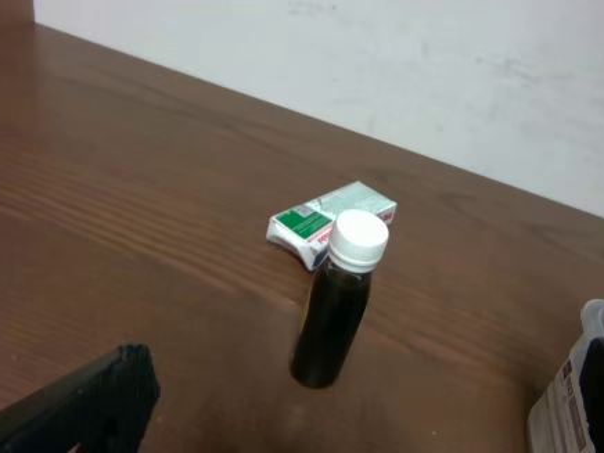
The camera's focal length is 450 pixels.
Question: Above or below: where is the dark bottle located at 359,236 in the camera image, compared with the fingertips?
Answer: above

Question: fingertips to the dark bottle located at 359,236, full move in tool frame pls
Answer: 0.1 centimetres to the right, 4.4 centimetres down, 12.9 centimetres forward

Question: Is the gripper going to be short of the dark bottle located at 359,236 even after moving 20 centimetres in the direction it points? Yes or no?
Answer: no

